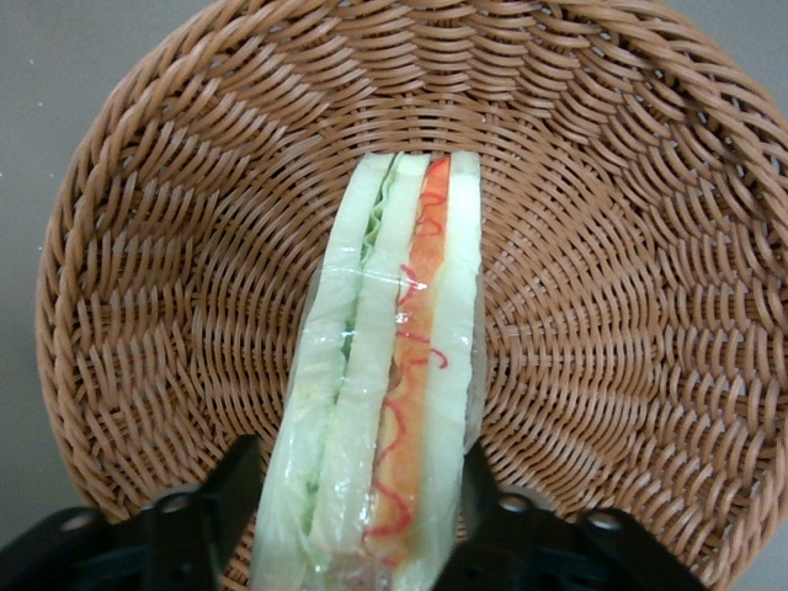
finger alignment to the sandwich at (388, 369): 1.0 centimetres right and 3.8 centimetres up
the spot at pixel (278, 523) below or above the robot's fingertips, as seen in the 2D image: below
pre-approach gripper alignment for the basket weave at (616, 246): 10.6 centimetres right and 6.8 centimetres up
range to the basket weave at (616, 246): 20.4 centimetres
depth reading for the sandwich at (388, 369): 13.4 centimetres
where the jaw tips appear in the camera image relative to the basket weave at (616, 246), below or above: below
